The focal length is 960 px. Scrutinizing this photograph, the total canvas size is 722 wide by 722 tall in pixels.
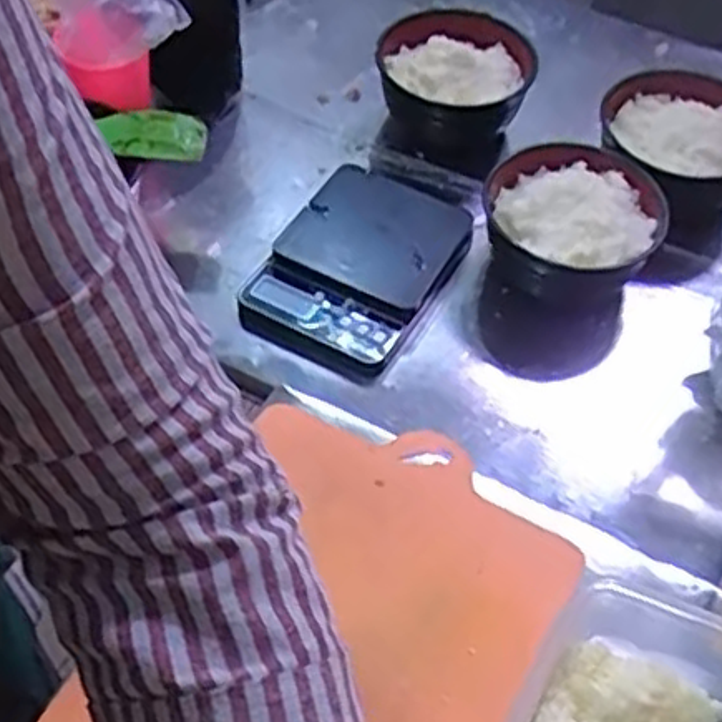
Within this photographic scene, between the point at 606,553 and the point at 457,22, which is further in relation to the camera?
the point at 457,22

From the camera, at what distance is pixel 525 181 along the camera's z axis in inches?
30.91

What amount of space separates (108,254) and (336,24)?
76.0cm

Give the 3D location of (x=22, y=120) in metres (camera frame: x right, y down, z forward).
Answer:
(-0.090, -0.064, 0.258)

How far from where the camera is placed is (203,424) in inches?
12.96

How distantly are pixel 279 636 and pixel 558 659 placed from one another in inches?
8.89

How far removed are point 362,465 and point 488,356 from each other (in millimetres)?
162

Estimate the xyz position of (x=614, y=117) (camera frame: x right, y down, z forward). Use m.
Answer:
(0.222, -0.213, 0.834)

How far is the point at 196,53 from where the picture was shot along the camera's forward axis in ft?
2.839

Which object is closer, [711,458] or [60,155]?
[60,155]

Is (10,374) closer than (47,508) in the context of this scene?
Yes

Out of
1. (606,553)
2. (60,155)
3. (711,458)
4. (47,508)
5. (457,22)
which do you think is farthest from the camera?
(457,22)

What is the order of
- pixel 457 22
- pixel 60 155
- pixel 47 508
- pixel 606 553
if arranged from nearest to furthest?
pixel 60 155, pixel 47 508, pixel 606 553, pixel 457 22

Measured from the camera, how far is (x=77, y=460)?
305 millimetres

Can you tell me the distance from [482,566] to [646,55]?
60.3cm

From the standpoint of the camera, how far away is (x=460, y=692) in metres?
0.560

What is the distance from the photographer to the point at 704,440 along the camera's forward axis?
715 millimetres

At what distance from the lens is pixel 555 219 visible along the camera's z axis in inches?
28.95

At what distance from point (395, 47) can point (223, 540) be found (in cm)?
66.9

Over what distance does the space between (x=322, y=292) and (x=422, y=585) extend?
9.96 inches

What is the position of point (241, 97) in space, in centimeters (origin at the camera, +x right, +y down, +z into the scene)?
(-11.3, -25.0, 91.2)

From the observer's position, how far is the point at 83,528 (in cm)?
31.9

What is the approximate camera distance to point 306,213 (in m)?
0.801
